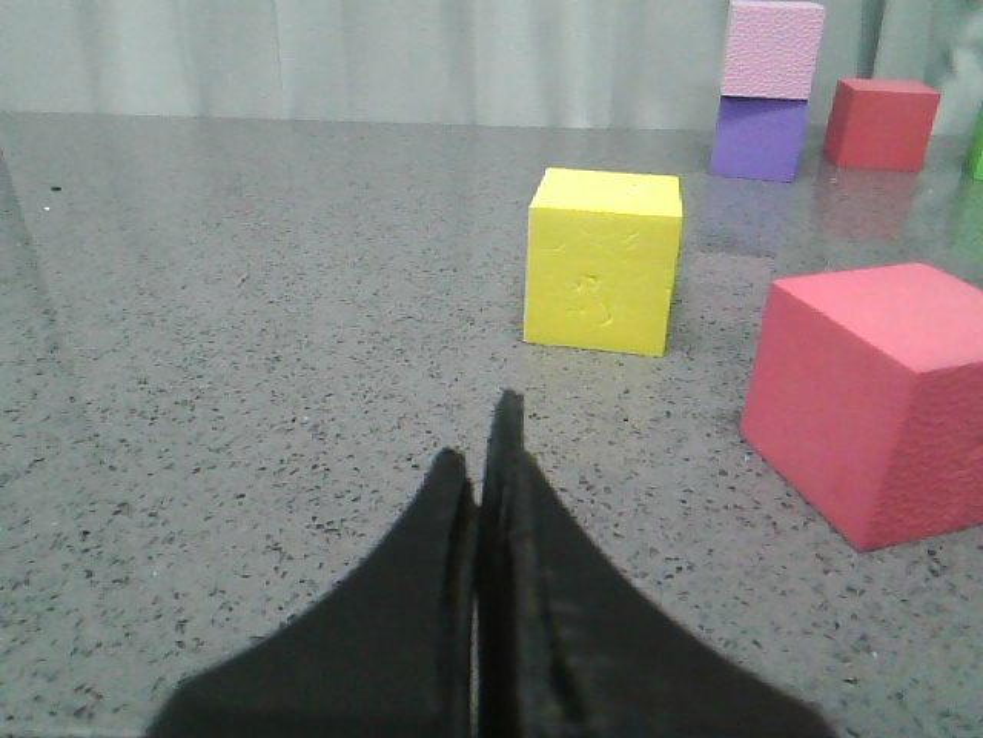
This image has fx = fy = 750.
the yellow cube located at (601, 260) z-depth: 30.3 cm.
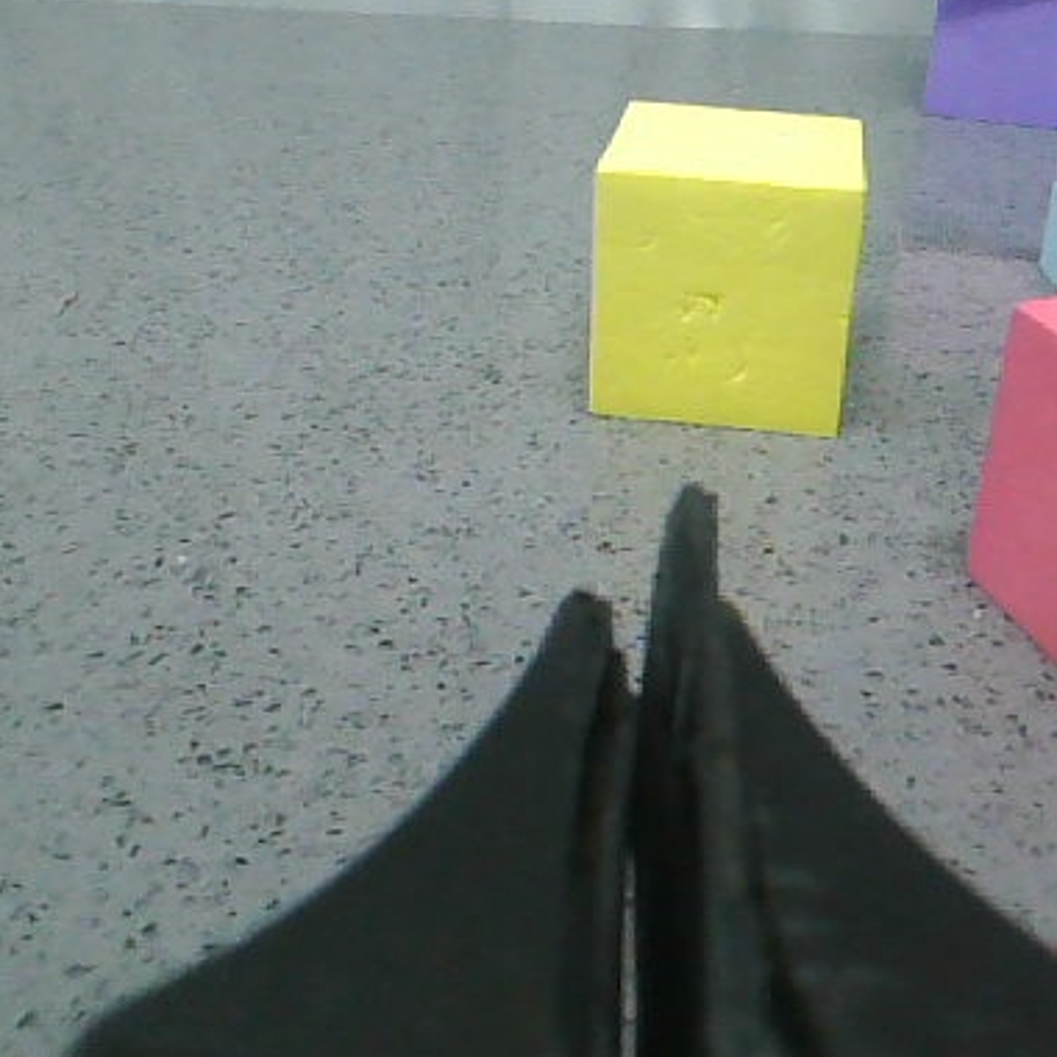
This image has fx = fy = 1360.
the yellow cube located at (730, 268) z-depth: 30.7 cm.
